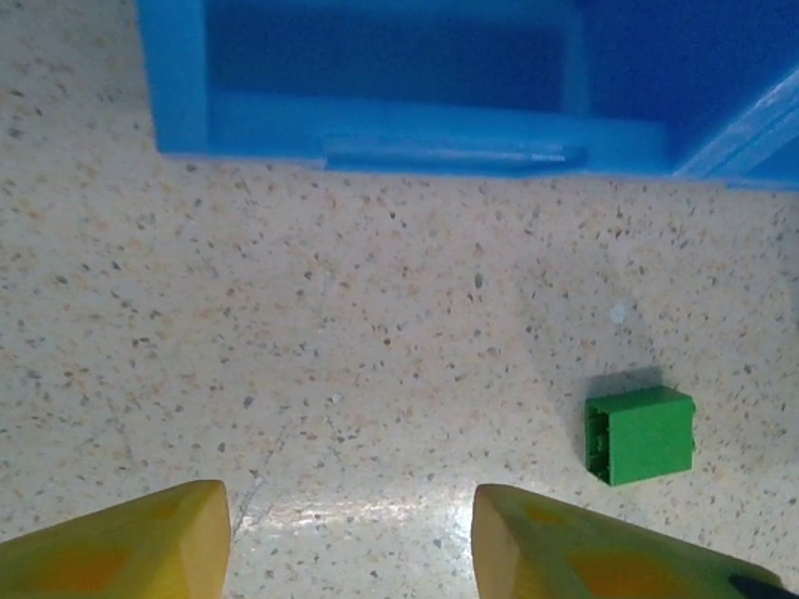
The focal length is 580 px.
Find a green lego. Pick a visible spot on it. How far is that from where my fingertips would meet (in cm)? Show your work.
Where the fingertips would meet: at (349, 514), depth ≈ 9.3 cm
Green lego: at (637, 429), depth ≈ 22.5 cm
Forward = object depth - fingertip depth = 22.5 - 9.3 = 13.2 cm
Right of the fingertips ≈ 11.4 cm
Down from the fingertips ≈ 1.6 cm
Total distance = √(forward² + right² + down²) = √(13.2² + 11.4² + 1.6²) = 17.5 cm
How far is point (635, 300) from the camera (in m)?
0.234
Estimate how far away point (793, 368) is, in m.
0.257
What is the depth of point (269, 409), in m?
0.207
